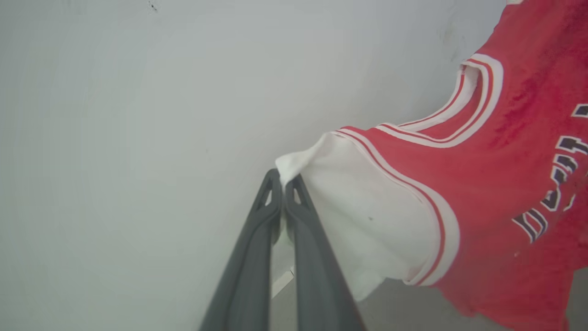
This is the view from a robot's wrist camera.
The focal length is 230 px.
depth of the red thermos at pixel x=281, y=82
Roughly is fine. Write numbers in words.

not in frame

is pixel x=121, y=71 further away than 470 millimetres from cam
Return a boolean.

false

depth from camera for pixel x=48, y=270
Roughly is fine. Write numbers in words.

three hundred twenty millimetres

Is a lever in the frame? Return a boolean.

false

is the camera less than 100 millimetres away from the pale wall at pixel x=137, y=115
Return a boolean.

false

